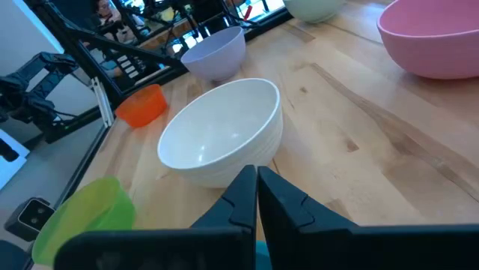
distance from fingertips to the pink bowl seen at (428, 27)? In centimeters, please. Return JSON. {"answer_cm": 33}
